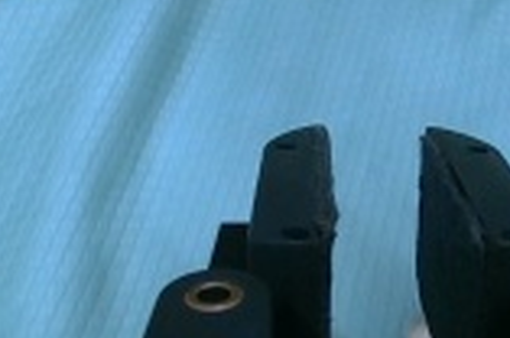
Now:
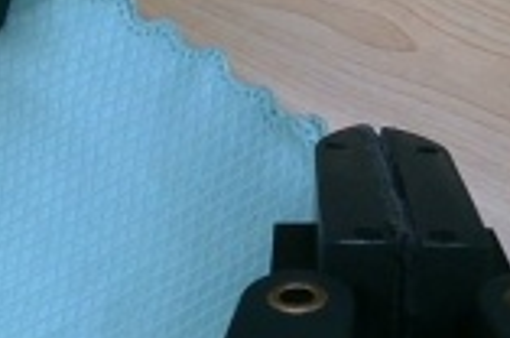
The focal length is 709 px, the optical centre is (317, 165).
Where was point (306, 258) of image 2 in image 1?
on the gripper
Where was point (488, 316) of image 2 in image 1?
on the gripper
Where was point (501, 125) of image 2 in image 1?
out of view
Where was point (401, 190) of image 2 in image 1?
on the gripper
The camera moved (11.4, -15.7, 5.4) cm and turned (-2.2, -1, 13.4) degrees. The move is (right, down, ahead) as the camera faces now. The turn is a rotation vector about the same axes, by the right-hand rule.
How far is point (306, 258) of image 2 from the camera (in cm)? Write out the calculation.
Same point in image 1: it moves with the camera, so can't triangulate
Estimated depth ~ 8.7 cm
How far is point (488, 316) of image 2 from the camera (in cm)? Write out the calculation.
Same point in image 1: it moves with the camera, so can't triangulate
Estimated depth ~ 7.0 cm
